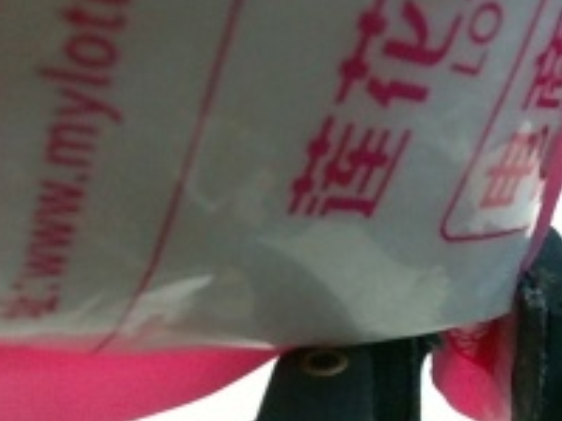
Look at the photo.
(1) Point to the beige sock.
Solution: Not in view.
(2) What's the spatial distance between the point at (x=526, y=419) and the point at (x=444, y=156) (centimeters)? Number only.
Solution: 4.0
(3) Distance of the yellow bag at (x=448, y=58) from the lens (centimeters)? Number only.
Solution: Yellow bag not found.
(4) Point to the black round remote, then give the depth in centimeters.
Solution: Black round remote not visible.
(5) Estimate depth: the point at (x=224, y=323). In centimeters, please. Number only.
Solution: 6.9
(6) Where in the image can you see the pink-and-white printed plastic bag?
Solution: (x=230, y=122)
